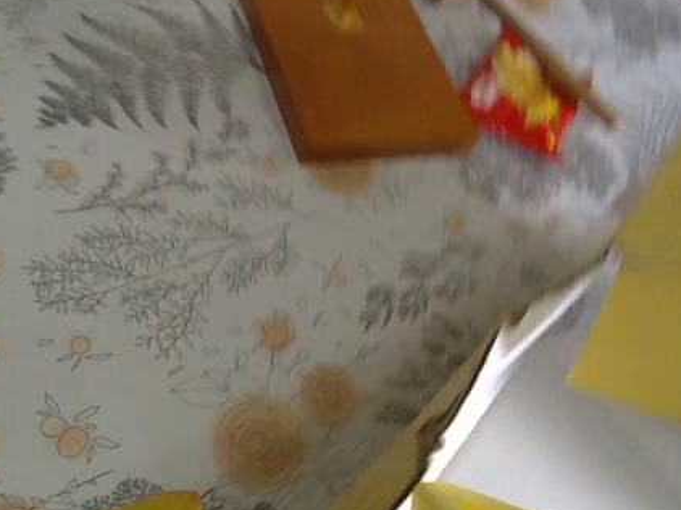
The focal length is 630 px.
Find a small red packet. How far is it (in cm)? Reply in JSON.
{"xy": [510, 100], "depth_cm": 41.3}
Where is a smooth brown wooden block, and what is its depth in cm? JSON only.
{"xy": [371, 92], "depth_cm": 38.0}
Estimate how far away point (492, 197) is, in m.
0.40
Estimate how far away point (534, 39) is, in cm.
44.8
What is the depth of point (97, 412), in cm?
26.3
